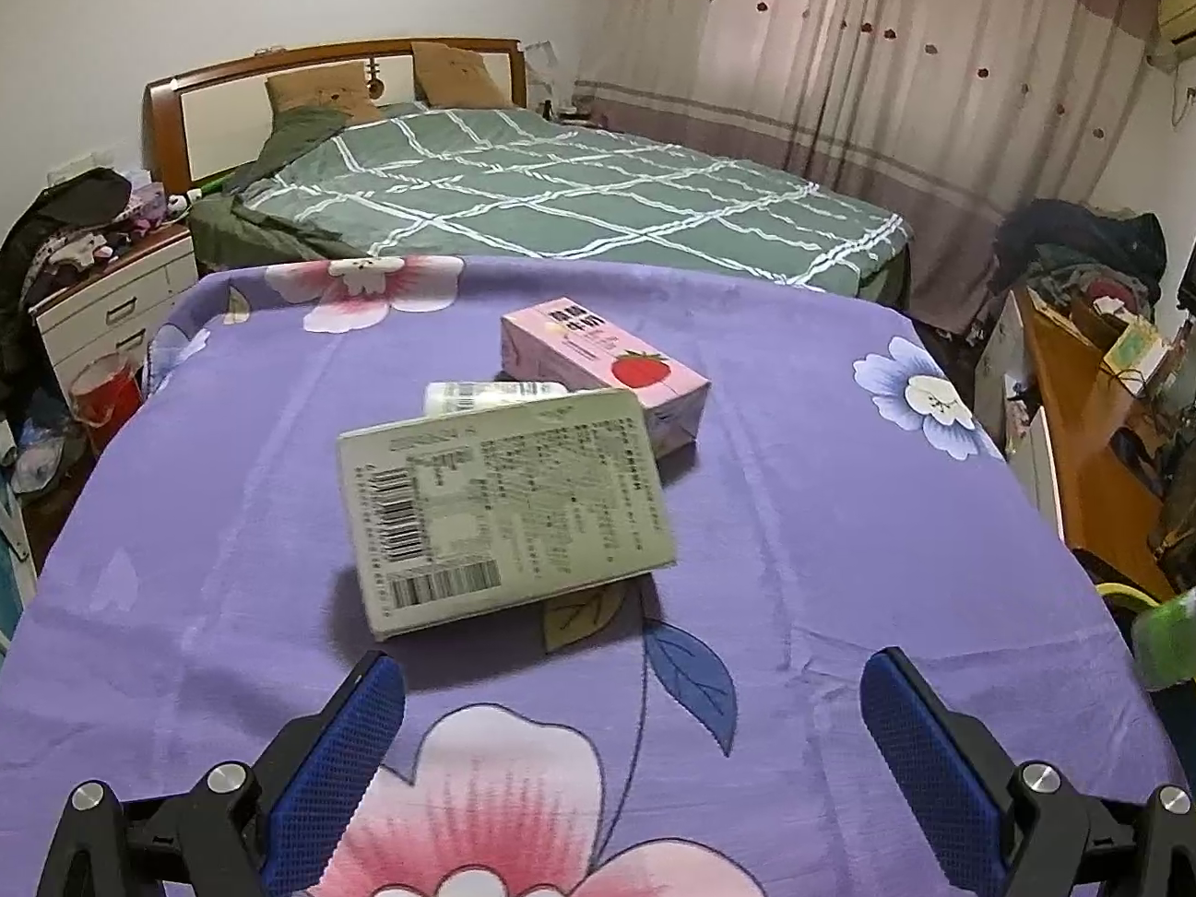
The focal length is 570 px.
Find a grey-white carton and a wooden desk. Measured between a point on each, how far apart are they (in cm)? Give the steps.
Grey-white carton: pixel (507, 510), depth ≈ 19.6 cm
Wooden desk: pixel (1093, 441), depth ≈ 81.4 cm
Difference in the image plane ≈ 95.4 cm
Depth difference = 81.4 - 19.6 = 61.8 cm
Straight-line distance = √(difference in the image plane² + depth difference²) = √(95.4² + 61.8²) = 113.7 cm
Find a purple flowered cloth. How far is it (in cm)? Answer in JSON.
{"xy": [816, 496], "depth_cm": 29.3}
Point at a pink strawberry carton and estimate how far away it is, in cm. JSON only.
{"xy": [609, 367], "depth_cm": 28.3}
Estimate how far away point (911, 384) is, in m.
0.394
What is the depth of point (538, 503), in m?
0.201
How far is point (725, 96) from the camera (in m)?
2.438
